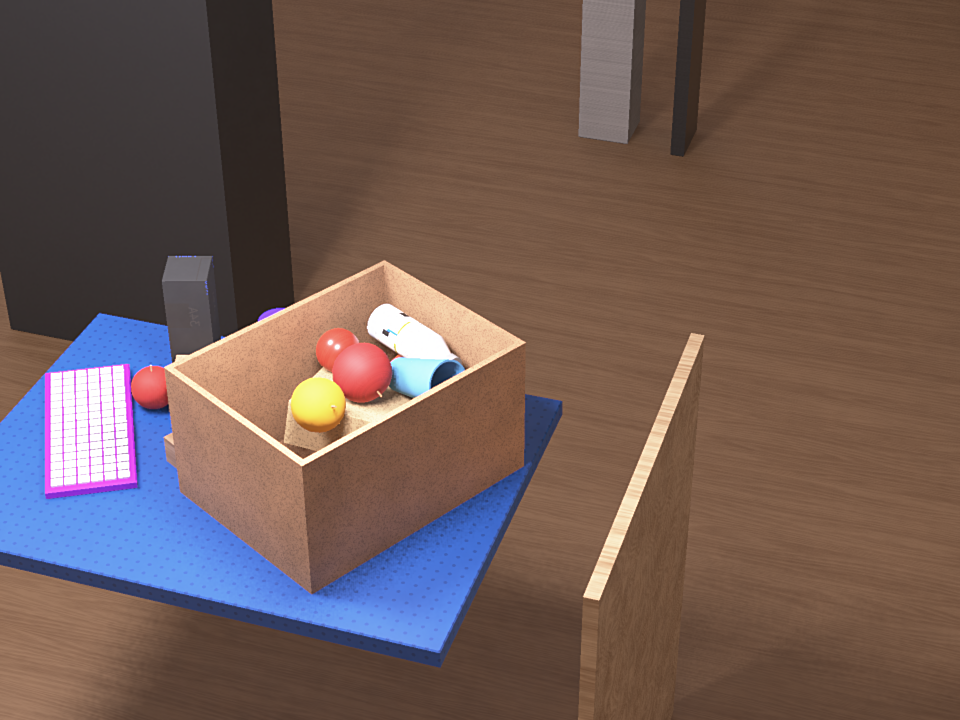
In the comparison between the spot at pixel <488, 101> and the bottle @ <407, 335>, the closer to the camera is the bottle @ <407, 335>.
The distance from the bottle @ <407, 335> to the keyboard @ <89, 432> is 0.5 m.
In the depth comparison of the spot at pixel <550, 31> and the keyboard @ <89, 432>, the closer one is the keyboard @ <89, 432>.
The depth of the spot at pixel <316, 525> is 2.3 m.
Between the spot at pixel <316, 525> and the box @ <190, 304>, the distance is 0.5 m.
